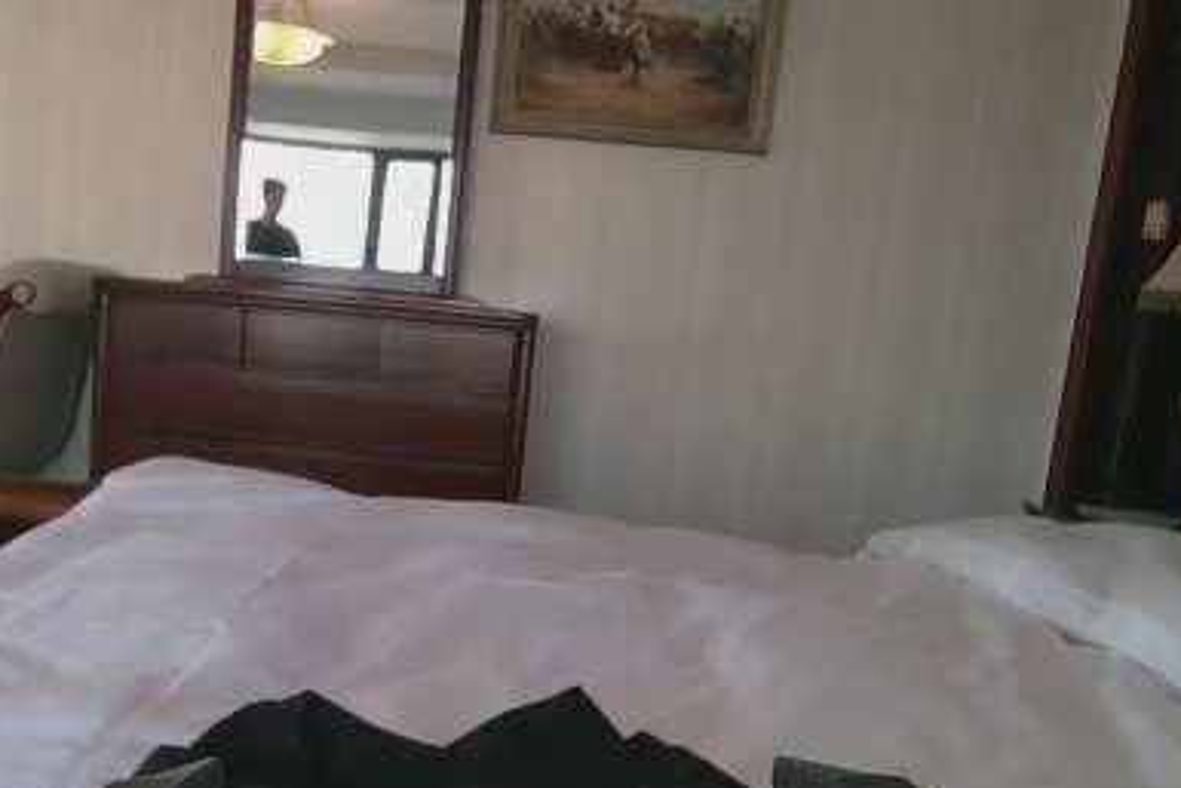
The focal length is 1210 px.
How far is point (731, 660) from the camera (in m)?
0.959
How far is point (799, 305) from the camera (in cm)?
345.6
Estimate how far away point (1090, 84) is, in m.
3.320
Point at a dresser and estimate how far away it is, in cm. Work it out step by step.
Position in the image: (357, 390)
Edges: (97, 374), (525, 400)
Apparent span = √((525 - 97)² + (400 - 374)²) = 429 px
True span ≈ 109.7 cm
Distance from the camera = focal length × true span / apparent span = 1210 × 109.7 / 429 = 309.4 cm
